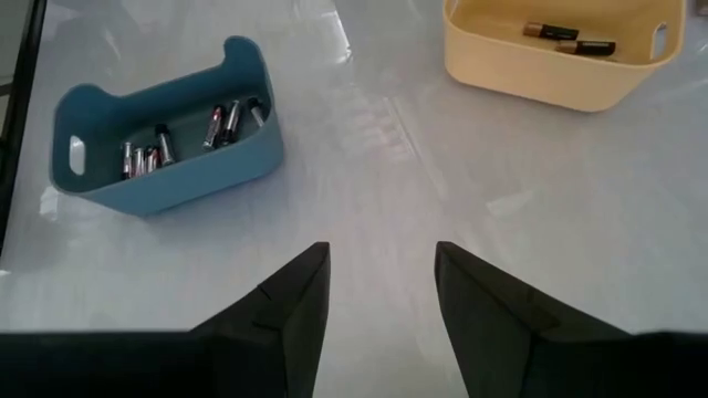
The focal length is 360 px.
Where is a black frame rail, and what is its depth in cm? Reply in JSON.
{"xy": [18, 88], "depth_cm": 36.3}
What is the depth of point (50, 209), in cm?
29.5
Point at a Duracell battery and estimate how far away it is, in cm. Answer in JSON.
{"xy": [542, 31], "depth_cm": 31.1}
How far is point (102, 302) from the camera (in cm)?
25.5
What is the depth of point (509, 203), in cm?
25.6
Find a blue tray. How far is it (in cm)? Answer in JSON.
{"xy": [106, 119], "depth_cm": 29.1}
